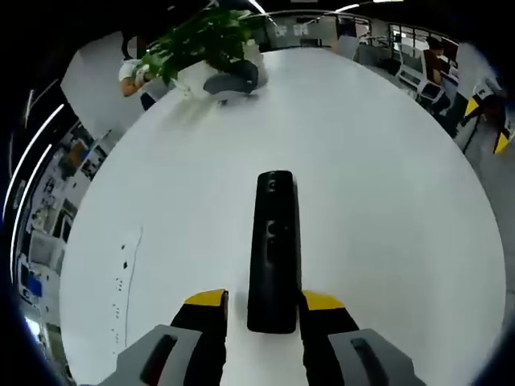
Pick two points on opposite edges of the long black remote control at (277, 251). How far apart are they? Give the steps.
Physical span ≈ 3.9 cm
Edges: (252, 250), (298, 253)
Span in the image = √((298 − 252)² + (253 − 250)²) = 46 px
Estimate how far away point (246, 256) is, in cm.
14.9
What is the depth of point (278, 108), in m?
0.276
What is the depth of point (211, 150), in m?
0.248
